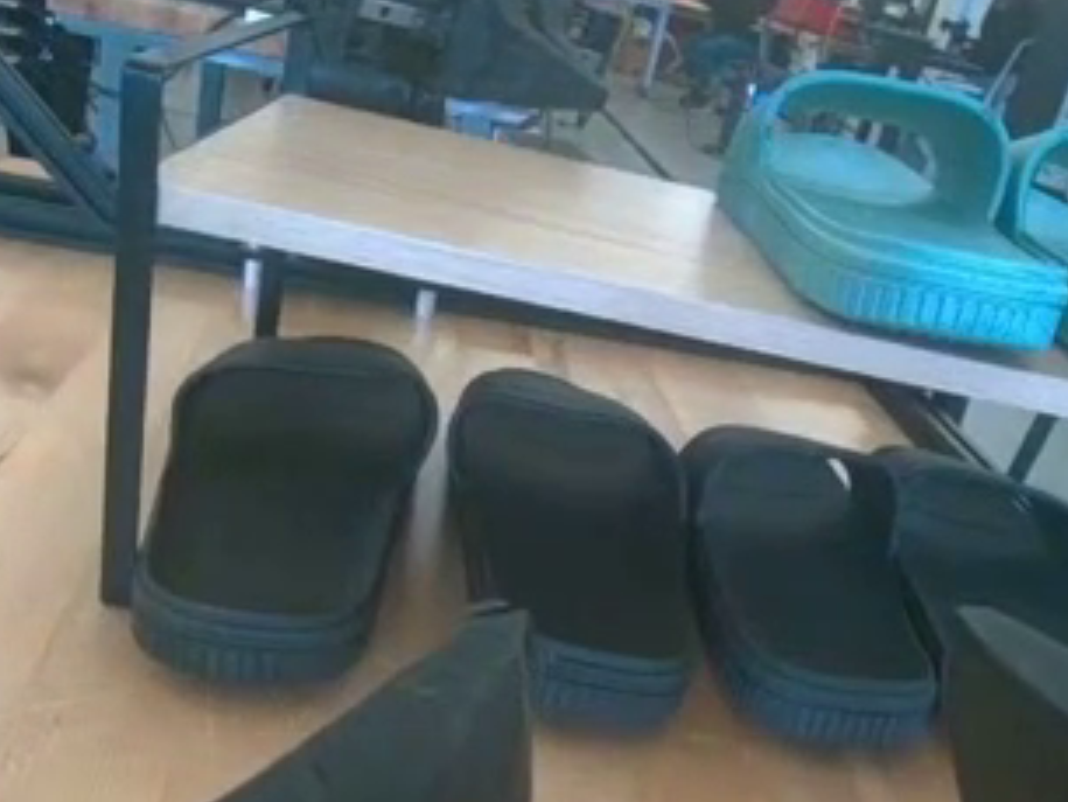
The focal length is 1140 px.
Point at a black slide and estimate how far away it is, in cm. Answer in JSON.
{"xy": [306, 425], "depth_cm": 46.3}
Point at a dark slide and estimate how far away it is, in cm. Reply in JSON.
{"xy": [817, 653], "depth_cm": 41.4}
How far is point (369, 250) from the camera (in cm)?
33.8
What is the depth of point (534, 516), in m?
0.467
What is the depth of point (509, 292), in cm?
34.4
